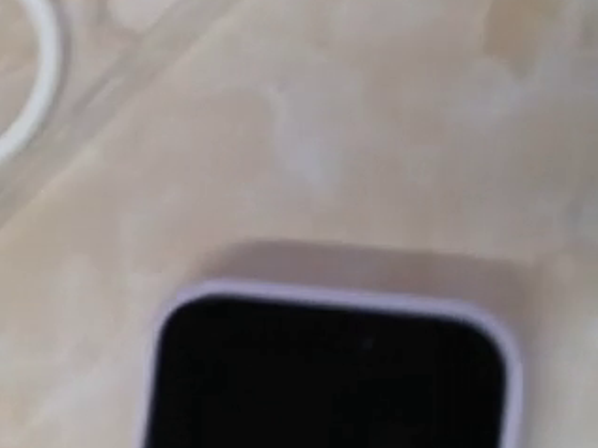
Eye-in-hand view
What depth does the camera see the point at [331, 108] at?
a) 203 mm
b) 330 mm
a) 203 mm
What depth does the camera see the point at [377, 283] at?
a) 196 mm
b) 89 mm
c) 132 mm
a) 196 mm
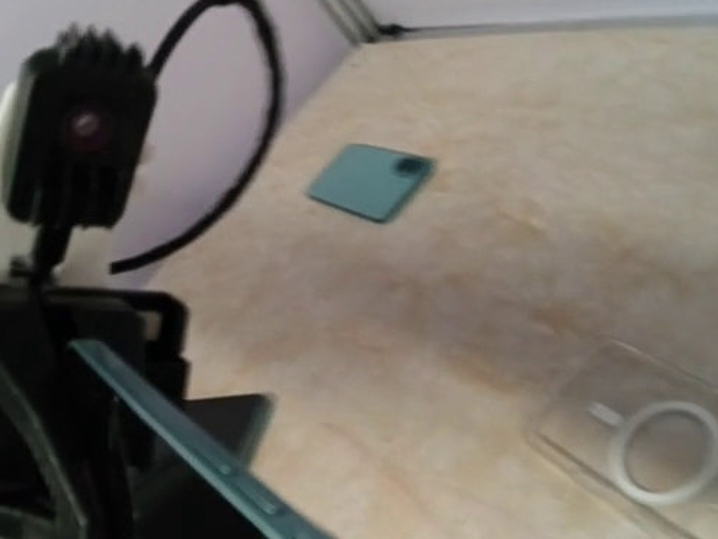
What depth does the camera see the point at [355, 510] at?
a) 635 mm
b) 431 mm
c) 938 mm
b) 431 mm
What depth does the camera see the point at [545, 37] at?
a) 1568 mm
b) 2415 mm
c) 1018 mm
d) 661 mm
d) 661 mm
